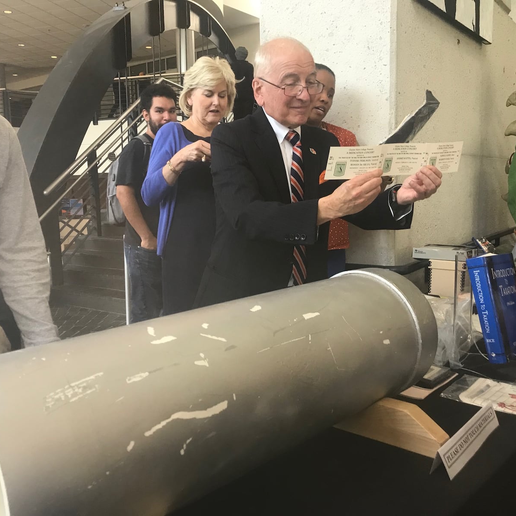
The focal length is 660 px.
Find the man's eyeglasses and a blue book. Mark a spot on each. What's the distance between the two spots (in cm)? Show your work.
Man's eyeglasses: pixel (297, 88), depth ≈ 160.8 cm
Blue book: pixel (499, 306), depth ≈ 160.4 cm
Difference across the image ≈ 72.7 cm
Depth difference = 160.8 − 160.4 = 0.4 cm
Total distance = √(difference across the image² + depth difference²) = √(72.7² + 0.4²) = 72.7 cm
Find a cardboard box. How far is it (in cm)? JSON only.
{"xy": [442, 253], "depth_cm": 219.8}
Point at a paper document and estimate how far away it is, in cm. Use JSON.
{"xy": [392, 158], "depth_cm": 151.1}
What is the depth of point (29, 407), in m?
0.82
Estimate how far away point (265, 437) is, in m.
0.97
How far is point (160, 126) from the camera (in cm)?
148.8
